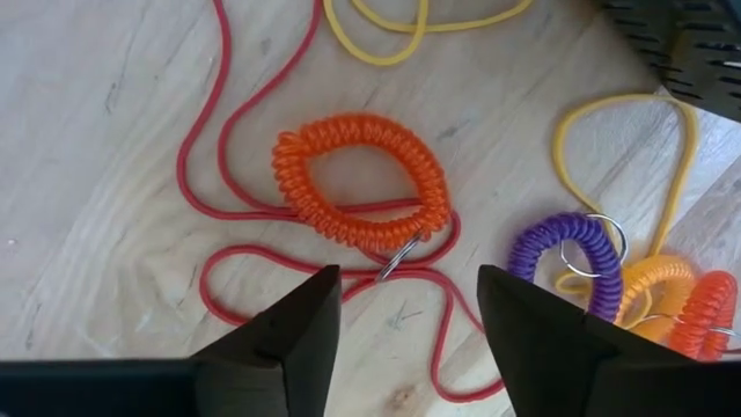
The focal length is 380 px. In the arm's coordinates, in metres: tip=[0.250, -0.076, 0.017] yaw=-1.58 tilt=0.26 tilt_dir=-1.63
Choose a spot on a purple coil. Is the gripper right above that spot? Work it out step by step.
Purple coil: pixel (567, 226)
Going straight down, the gripper lands at: (392, 254)
Error right in the picture: about 0.067 m
Error up in the picture: about 0.003 m
Picture right, in the arm's axes = (cos(yaw), sin(yaw)) = (cos(-1.58), sin(-1.58)) = (-0.009, -1.000)
Picture up, in the arm's axes = (-sin(yaw), cos(yaw)) = (1.000, -0.009)
Move = error right * picture right + error up * picture up = 0.067 * (-0.009, -1.000) + 0.003 * (1.000, -0.009) = (0.002, -0.067) m
New position = tip + move = (0.250, -0.076) + (0.002, -0.067) = (0.252, -0.143) m
Length of the move = sqrt(0.002^2 + (-0.067)^2) = 0.067 m
Lined up (within 0.02 m)? 0.067 >= 0.02, so no
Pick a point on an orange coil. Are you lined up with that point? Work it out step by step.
Orange coil: pixel (340, 131)
Going straight down, the gripper lands at: (392, 254)
Error right in the picture: about -0.015 m
Error up in the picture: about 0.040 m
Picture right, in the arm's axes = (cos(yaw), sin(yaw)) = (cos(-1.58), sin(-1.58)) = (-0.009, -1.000)
Picture up, in the arm's axes = (-sin(yaw), cos(yaw)) = (1.000, -0.009)
Move = error right * picture right + error up * picture up = -0.015 * (-0.009, -1.000) + 0.040 * (1.000, -0.009) = (0.040, 0.015) m
New position = tip + move = (0.250, -0.076) + (0.040, 0.015) = (0.290, -0.061) m
Length of the move = sqrt(0.040^2 + 0.015^2) = 0.043 m
Lined up (within 0.02 m)? 0.043 >= 0.02, so no
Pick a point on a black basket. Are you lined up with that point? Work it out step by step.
Black basket: pixel (683, 33)
Going straight down, the gripper lands at: (392, 254)
Error right in the picture: about 0.067 m
Error up in the picture: about 0.065 m
Picture right, in the arm's axes = (cos(yaw), sin(yaw)) = (cos(-1.58), sin(-1.58)) = (-0.009, -1.000)
Picture up, in the arm's axes = (-sin(yaw), cos(yaw)) = (1.000, -0.009)
Move = error right * picture right + error up * picture up = 0.067 * (-0.009, -1.000) + 0.065 * (1.000, -0.009) = (0.064, -0.068) m
New position = tip + move = (0.250, -0.076) + (0.064, -0.068) = (0.314, -0.144) m
Length of the move = sqrt(0.064^2 + (-0.068)^2) = 0.093 m
Lined up (within 0.02 m)? 0.093 >= 0.02, so no
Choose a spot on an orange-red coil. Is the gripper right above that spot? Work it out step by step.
Orange-red coil: pixel (709, 311)
Going straight down, the gripper lands at: (392, 254)
Error right in the picture: about 0.135 m
Error up in the picture: about -0.039 m
Picture right, in the arm's axes = (cos(yaw), sin(yaw)) = (cos(-1.58), sin(-1.58)) = (-0.009, -1.000)
Picture up, in the arm's axes = (-sin(yaw), cos(yaw)) = (1.000, -0.009)
Move = error right * picture right + error up * picture up = 0.135 * (-0.009, -1.000) + (-0.039) * (1.000, -0.009) = (-0.040, -0.135) m
New position = tip + move = (0.250, -0.076) + (-0.040, -0.135) = (0.210, -0.211) m
Length of the move = sqrt((-0.040)^2 + (-0.135)^2) = 0.141 m
Lined up (within 0.02 m)? 0.141 >= 0.02, so no
